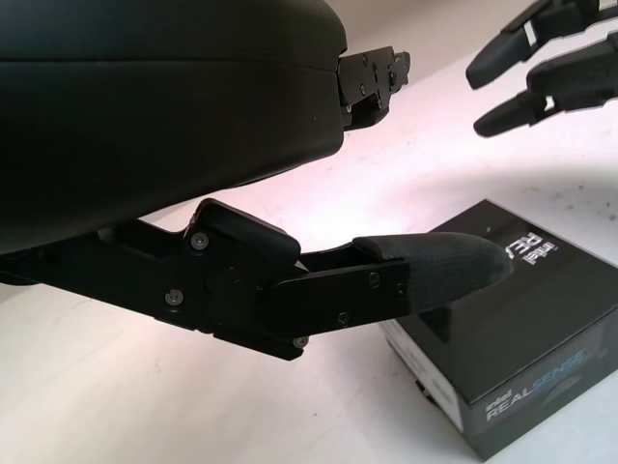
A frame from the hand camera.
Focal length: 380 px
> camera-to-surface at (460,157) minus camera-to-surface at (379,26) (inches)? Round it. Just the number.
-4
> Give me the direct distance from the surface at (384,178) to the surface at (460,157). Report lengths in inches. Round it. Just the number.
3
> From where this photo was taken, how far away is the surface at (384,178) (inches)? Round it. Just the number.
14
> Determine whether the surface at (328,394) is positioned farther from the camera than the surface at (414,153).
No.
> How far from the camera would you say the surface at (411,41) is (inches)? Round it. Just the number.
18
